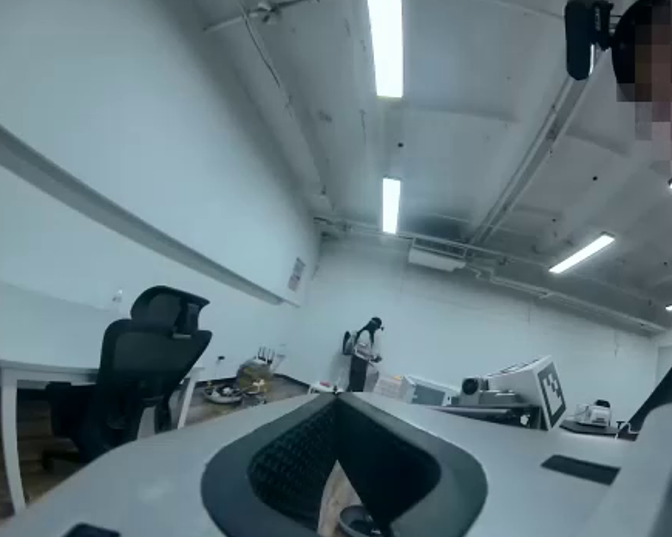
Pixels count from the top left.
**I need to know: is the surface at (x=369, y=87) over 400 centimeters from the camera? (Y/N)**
N

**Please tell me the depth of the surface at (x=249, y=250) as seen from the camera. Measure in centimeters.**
The depth is 270.0 centimeters.

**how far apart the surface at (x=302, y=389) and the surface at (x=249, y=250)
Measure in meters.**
Close to 2.594 meters.

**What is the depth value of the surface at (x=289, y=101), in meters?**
About 1.973 meters.

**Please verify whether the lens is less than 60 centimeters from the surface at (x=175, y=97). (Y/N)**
N

